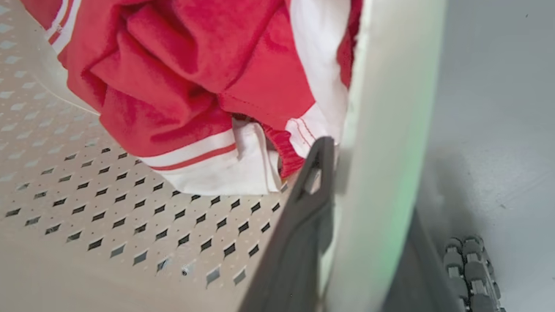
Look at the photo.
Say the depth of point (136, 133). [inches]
The camera is 8 in from point (136, 133).
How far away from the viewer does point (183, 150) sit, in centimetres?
Estimated at 21 cm.
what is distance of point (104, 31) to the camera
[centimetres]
Approximately 19 cm.
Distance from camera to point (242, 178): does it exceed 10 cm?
yes
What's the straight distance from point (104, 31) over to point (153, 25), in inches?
Best guess: 1 in.
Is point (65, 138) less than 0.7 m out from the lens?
yes
